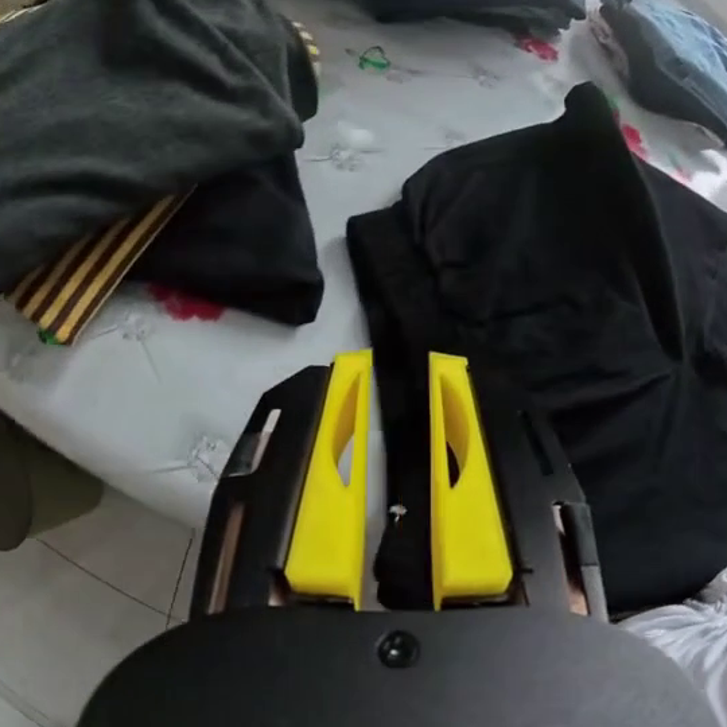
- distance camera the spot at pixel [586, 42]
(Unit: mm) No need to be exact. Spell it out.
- four hundred forty-seven millimetres
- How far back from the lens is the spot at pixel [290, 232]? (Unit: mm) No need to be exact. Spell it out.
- two hundred seventy-six millimetres
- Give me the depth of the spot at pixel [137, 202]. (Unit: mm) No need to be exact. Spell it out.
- two hundred eight millimetres
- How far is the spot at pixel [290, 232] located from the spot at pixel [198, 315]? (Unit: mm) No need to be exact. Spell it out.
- ninety-six millimetres
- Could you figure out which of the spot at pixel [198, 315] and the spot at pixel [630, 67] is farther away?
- the spot at pixel [630, 67]
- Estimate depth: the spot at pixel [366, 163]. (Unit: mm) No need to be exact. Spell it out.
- three hundred thirty-one millimetres
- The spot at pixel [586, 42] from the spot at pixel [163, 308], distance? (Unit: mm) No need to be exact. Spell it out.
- seven hundred seventy-nine millimetres
